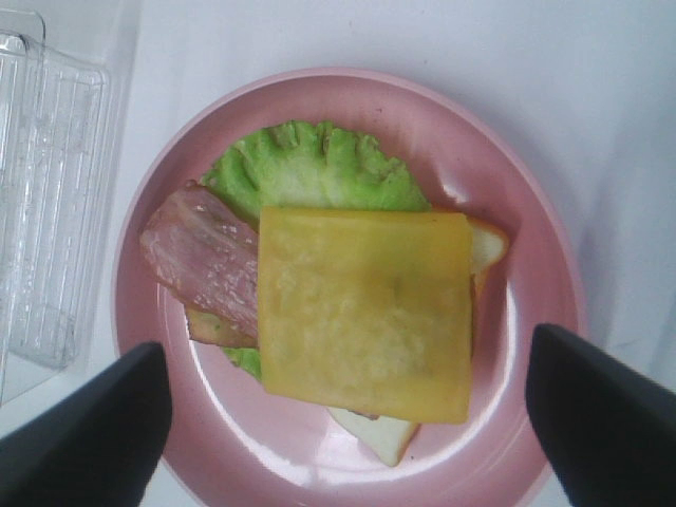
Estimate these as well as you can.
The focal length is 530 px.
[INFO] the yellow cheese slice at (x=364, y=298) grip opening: 8.6 cm
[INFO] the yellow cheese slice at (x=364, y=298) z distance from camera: 20.4 cm
